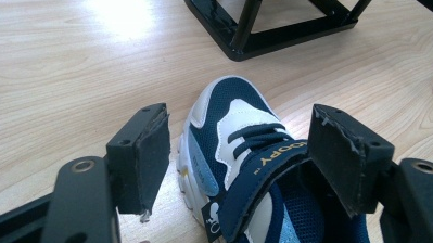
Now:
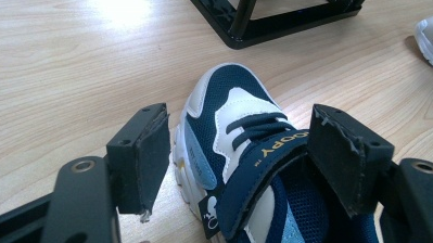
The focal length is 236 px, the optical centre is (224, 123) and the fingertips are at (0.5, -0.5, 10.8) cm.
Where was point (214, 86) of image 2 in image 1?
[216, 97]
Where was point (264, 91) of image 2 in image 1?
[263, 102]
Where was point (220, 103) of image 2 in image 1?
[222, 114]
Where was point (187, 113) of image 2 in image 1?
[190, 123]
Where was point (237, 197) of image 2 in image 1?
[237, 202]
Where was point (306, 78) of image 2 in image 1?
[304, 89]
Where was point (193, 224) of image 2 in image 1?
[196, 229]
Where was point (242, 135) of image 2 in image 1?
[243, 144]
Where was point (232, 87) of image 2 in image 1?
[233, 99]
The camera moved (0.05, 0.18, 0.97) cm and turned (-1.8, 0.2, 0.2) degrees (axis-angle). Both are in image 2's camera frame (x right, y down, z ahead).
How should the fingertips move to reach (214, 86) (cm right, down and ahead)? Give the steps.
Same point in image 1: (216, 97)
Lens distortion: small
Corrected for the turn = (216, 97) rotated by (1.8, -0.2, -0.2) degrees = (215, 89)
Disparity in y = 89 - 86 = 3 px, too small to triangulate
Depth by eye ≈ 18.0 cm
Right of the camera = (x - centre x) · depth / focal length = (214 - 224) · 18.0 / 236 = -0.8 cm
Down from the camera = (y - centre y) · depth / focal length = (86 - 123) · 18.0 / 236 = -2.8 cm
Offset = (right, down, depth) - fingertips = (-0.8, -2.8, 18.0) - (0.5, -0.5, 10.8) = (-1.3, -2.3, 7.2) cm
Between the fingers? no
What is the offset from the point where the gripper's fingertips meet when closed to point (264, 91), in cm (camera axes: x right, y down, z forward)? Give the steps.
Same point in image 1: (263, 102)
Lens distortion: small
Corrected for the turn = (263, 102) rotated by (1.8, -0.2, -0.2) degrees = (262, 94)
Disparity in y = 94 - 91 = 3 px, too small to triangulate
Depth by eye ≈ 19.3 cm
Right of the camera = (x - centre x) · depth / focal length = (264 - 224) · 19.3 / 236 = 3.3 cm
Down from the camera = (y - centre y) · depth / focal length = (91 - 123) · 19.3 / 236 = -2.6 cm
Offset = (right, down, depth) - fingertips = (3.3, -2.6, 19.3) - (0.5, -0.5, 10.8) = (2.8, -2.1, 8.5) cm
Between the fingers? no
